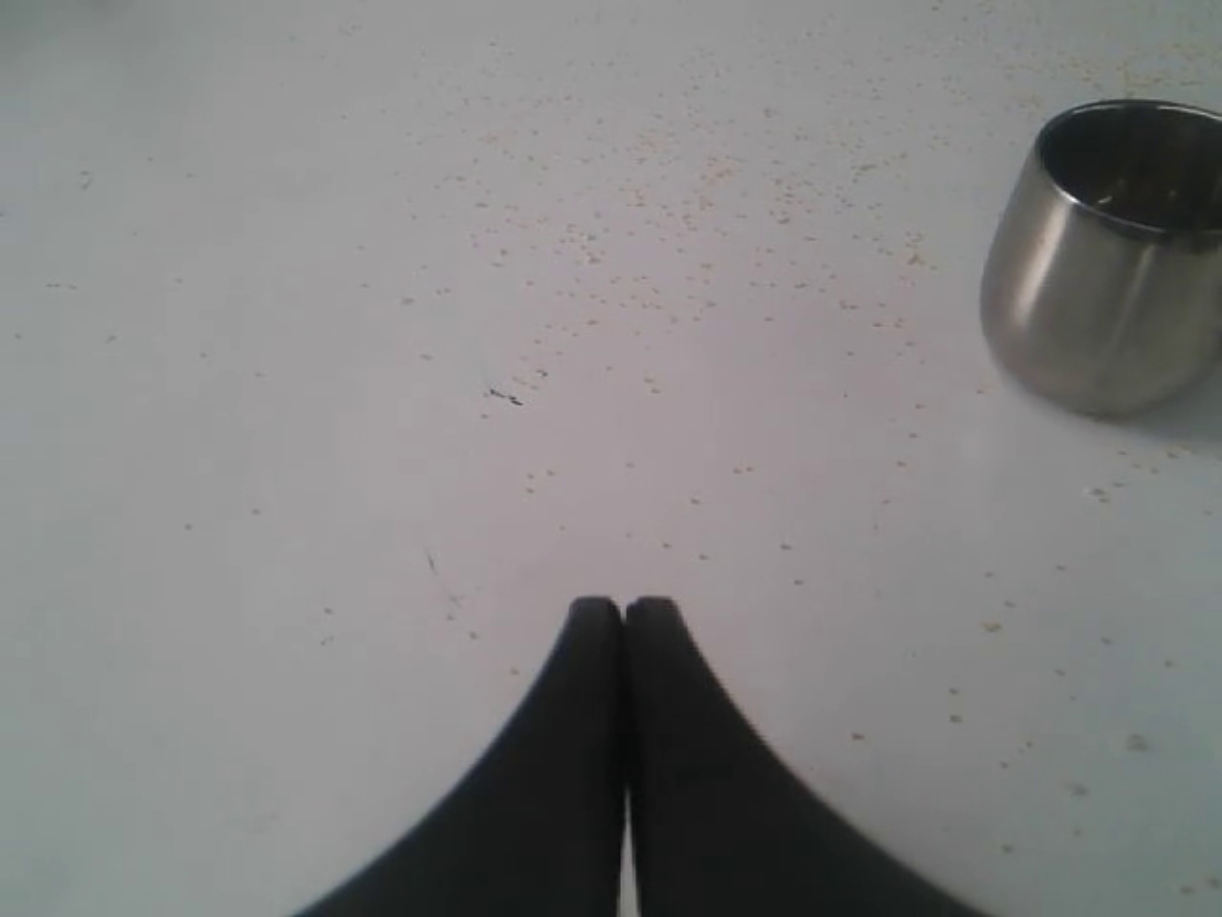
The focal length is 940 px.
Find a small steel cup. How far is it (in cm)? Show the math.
Pixel: (1100, 291)
Opposite edges: (1101, 102), (1101, 415)
Span in pixels = 415 - 102 = 313 px
Real span ≈ 9.2 cm
Depth = focal length × real span / span in pixels = 940 × 9.2 / 313 = 27.6 cm
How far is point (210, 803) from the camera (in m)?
0.227
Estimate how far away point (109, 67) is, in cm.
51.0
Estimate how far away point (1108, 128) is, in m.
0.282
